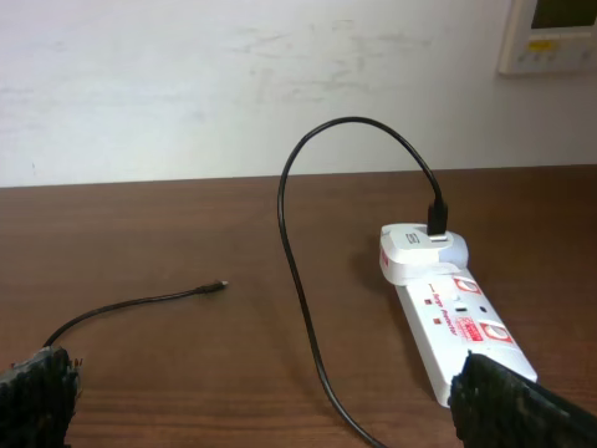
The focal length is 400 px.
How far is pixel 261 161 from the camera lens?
62.5 centimetres

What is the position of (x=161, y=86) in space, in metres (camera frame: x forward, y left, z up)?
(0.555, 0.194, 0.194)

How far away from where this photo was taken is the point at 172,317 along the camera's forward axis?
1.184ft

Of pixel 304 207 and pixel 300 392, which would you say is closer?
pixel 300 392

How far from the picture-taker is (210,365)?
0.315 metres

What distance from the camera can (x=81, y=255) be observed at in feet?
1.467

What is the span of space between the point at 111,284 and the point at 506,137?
597 mm

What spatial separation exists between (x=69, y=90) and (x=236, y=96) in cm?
23.7

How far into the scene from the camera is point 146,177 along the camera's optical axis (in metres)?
0.620

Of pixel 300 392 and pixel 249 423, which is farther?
pixel 300 392

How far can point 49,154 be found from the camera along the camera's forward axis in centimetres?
58.7

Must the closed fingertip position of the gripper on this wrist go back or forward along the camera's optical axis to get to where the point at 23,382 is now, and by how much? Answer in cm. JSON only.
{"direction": "back", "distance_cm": 2.2}

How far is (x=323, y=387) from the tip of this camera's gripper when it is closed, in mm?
205

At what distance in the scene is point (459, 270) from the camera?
1.192 ft

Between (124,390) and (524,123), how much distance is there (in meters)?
0.643

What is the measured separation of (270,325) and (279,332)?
12 millimetres

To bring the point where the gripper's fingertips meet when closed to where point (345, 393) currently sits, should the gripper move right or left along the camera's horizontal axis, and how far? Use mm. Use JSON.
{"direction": "right", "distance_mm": 40}

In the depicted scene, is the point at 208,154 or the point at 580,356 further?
the point at 208,154

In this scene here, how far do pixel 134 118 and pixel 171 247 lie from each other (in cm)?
23.0

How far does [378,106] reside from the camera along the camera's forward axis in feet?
1.966

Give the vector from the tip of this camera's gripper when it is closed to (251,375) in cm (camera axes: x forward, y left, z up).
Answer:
(21.3, 2.9, -8.1)

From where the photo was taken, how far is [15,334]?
0.339 meters

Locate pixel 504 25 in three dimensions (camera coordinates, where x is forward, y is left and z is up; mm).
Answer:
(560, -276, 267)

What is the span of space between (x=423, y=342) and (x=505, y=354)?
54mm

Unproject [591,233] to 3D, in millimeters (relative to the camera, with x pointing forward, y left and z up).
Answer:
(487, -336, -11)

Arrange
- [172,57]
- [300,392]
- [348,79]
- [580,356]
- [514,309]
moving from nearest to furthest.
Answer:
[300,392] < [580,356] < [514,309] < [172,57] < [348,79]

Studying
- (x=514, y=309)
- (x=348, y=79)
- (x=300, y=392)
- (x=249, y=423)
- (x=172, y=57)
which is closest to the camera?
(x=249, y=423)
